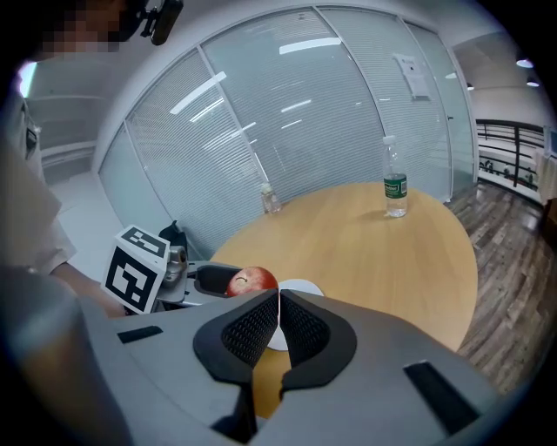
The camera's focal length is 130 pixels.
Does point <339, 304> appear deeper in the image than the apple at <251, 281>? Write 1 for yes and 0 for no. 0
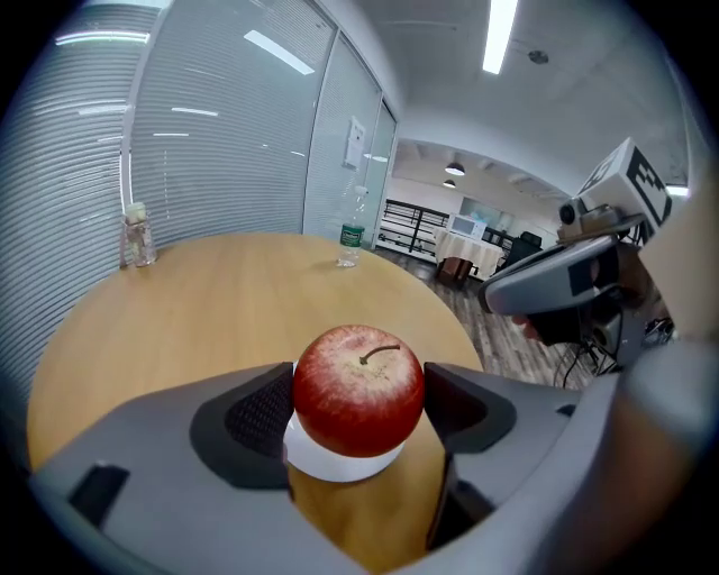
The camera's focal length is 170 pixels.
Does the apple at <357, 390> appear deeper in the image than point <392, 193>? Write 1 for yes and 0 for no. 0
